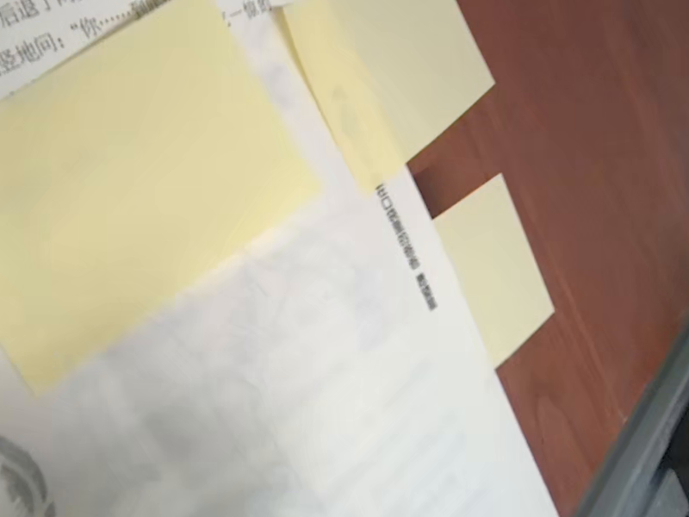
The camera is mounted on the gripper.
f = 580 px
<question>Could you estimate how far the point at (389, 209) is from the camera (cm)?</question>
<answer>19.6 cm</answer>
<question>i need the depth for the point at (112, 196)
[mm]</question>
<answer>132 mm</answer>
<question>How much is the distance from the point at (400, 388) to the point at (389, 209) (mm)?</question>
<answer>54 mm</answer>
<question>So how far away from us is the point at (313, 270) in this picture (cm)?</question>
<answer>16.9 cm</answer>
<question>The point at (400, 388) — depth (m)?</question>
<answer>0.187 m</answer>
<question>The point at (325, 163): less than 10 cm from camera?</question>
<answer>no</answer>
